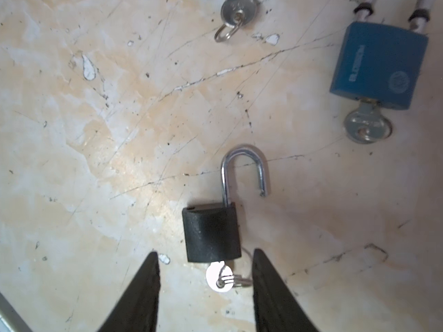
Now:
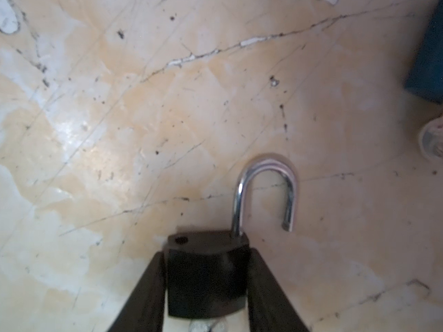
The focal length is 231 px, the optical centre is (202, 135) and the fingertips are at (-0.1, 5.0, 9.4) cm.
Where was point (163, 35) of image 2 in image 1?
[171, 73]
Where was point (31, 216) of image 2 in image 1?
[95, 185]
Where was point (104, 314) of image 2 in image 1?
[135, 256]
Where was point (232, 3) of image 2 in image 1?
[210, 51]
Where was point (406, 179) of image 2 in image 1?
[347, 159]
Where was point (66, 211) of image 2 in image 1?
[114, 183]
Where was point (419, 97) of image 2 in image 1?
[345, 98]
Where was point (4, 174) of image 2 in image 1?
[82, 159]
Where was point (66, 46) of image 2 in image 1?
[118, 84]
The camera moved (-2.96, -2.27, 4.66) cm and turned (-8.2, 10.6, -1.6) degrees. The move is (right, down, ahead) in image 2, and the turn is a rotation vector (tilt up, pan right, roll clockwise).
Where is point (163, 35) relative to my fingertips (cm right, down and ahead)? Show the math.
Match in image 1: (171, 73)
Lens distortion: small
With the camera's turn undone = (171, 73) rotated by (8.2, -10.6, 1.6) degrees = (125, 31)
Parallax in x = 125 - 163 = -38 px
Pixels from centre = 125 - 202 = -77 px
Depth = (focal length * move right - pixels from centre * move ahead) / parallax = (231 * (-2.96) - (-77) * 4.66) / (-38) = (-683.76 - (-358.82)) / (-38) = -324.94 / (-38) = 8.6 cm
Right of the camera ~ -1.5 cm
Down from the camera ~ -3.5 cm
From the fingertips = (right, down, depth) - fingertips = (-1.5, -3.5, 8.6) - (-0.1, 5.0, 9.4) = (-1.4, -8.5, -0.8) cm
Between the fingers? no
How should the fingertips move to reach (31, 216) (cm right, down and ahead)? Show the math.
Match in image 1: (95, 185)
Lens distortion: small
With the camera's turn undone = (95, 185) rotated by (8.2, -10.6, 1.6) degrees = (39, 151)
Parallax in y = 151 - 216 = -65 px
Pixels from centre = 151 - 135 = 16 px
Depth = (focal length * move down - pixels from centre * move ahead) / parallax = (231 * (-2.27) - 16 * 4.66) / (-65) = (-524.37 - 74.56) / (-65) = -598.93 / (-65) = 9.2 cm
Right of the camera ~ -6.9 cm
Down from the camera ~ 3.0 cm
From the fingertips = (right, down, depth) - fingertips = (-6.9, 3.0, 9.2) - (-0.1, 5.0, 9.4) = (-6.8, -2.0, -0.2) cm
Between the fingers? no
